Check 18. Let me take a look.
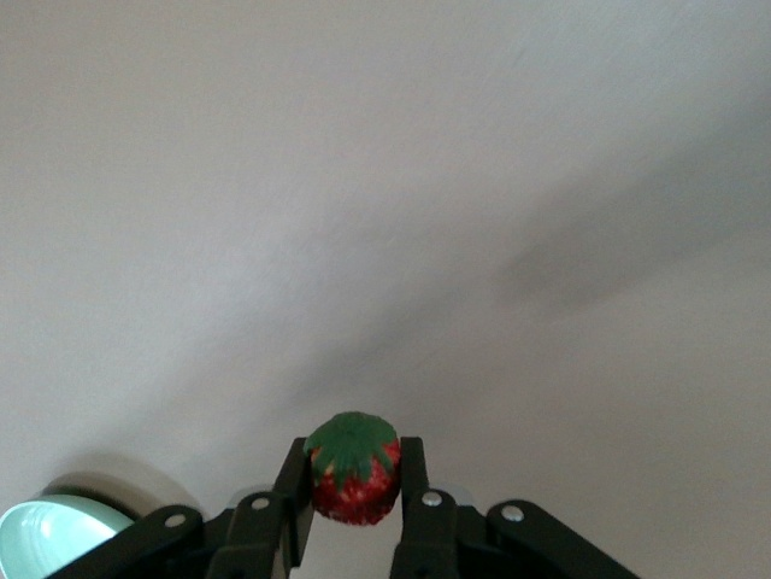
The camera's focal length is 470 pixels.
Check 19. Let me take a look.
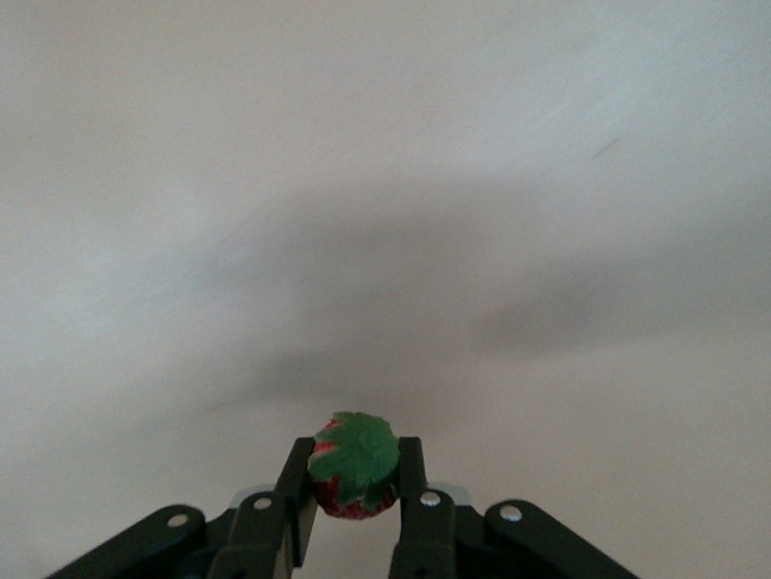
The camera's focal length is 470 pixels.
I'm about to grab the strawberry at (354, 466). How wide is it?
about 3 cm
